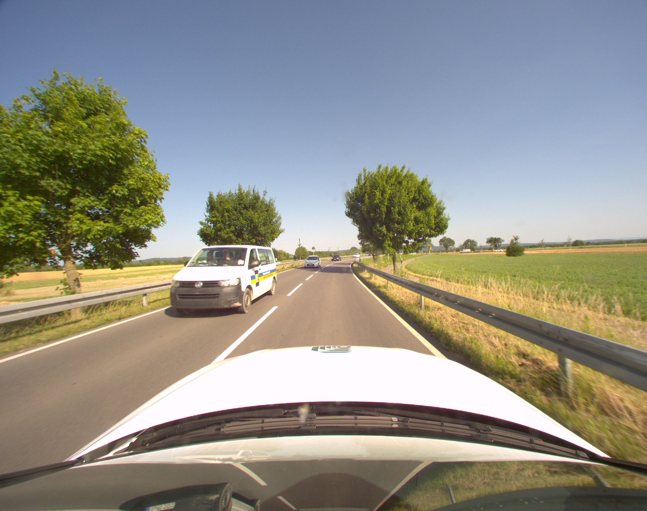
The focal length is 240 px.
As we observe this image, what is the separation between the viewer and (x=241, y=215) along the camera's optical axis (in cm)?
2163

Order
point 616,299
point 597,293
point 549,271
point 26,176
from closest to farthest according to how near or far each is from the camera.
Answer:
point 26,176
point 616,299
point 597,293
point 549,271

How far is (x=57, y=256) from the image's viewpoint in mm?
8008

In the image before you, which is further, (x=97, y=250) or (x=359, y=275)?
(x=359, y=275)

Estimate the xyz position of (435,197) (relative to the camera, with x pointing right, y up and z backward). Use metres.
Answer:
(8.18, 4.25, -18.38)

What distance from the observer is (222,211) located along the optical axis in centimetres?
2072

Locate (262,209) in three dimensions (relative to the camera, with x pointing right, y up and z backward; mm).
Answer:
(-5665, 3806, -21016)

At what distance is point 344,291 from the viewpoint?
10.3m

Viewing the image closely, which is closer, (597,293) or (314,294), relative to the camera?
(314,294)

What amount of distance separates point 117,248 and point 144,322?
5700 mm

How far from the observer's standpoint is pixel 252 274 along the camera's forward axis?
23.7ft

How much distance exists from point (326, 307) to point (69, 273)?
8.97 m

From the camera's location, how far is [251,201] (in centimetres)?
2177

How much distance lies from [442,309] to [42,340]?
8430mm

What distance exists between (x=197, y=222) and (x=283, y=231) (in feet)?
25.1

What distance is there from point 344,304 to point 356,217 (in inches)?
659

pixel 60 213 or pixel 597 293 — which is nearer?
pixel 60 213

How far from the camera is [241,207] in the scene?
2109cm

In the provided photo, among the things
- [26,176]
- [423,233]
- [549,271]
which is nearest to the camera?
[26,176]

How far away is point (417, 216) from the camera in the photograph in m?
18.5

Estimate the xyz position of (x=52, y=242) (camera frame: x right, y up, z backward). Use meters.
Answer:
(-9.27, 0.37, -8.15)

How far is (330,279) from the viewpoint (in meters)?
15.7

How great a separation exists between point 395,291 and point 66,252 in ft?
38.3
